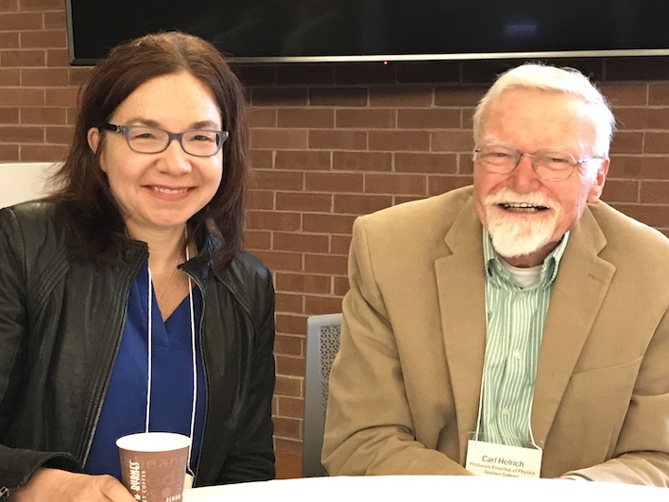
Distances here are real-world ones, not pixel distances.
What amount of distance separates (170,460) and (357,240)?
103 centimetres

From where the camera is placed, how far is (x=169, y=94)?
73.3 inches

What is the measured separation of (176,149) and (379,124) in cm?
204

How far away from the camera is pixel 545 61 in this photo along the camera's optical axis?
346cm

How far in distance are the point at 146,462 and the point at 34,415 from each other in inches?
31.2

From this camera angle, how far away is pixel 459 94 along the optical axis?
12.0 feet

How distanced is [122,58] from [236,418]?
83cm

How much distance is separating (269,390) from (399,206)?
0.54 metres

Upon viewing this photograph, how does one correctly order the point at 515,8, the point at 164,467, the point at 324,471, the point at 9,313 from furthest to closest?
the point at 515,8
the point at 324,471
the point at 9,313
the point at 164,467

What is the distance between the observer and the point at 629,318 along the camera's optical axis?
1888 mm

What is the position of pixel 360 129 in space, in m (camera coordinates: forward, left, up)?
(3.82, -0.11, 0.52)

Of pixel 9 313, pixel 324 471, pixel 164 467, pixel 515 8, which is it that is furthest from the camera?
pixel 515 8

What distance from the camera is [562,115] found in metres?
1.93

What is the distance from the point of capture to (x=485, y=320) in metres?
1.94

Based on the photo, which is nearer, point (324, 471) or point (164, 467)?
point (164, 467)

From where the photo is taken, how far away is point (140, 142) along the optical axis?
73.1 inches

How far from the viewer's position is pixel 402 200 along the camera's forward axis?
12.5 feet

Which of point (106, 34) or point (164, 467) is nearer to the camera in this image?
point (164, 467)

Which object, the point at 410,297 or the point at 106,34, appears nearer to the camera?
the point at 410,297

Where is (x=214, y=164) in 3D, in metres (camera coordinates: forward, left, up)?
(1.91, 0.26, 0.19)

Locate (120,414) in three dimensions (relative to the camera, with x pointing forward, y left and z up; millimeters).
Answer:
(1813, 441, -337)

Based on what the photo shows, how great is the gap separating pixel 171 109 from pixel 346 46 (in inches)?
76.2

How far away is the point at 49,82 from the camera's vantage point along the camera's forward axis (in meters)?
4.36
